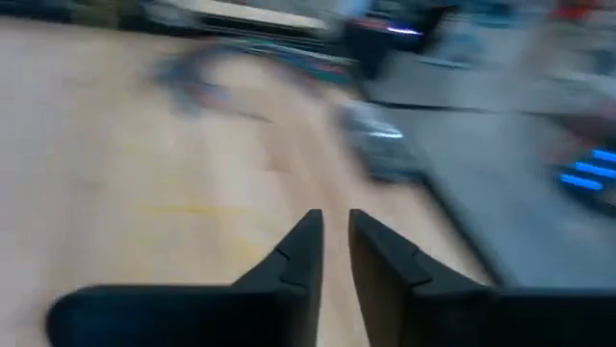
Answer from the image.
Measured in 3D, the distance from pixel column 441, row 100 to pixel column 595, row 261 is 148.6 cm.
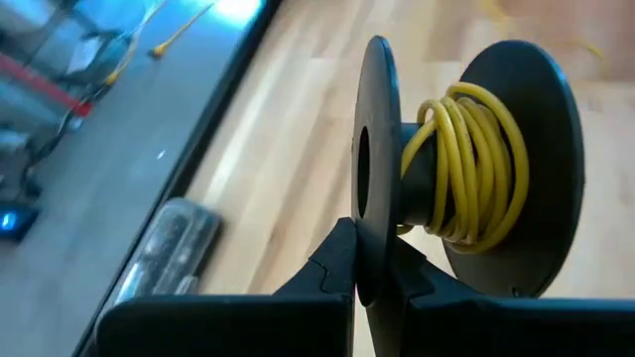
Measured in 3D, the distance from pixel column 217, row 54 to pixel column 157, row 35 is 96.9 cm.
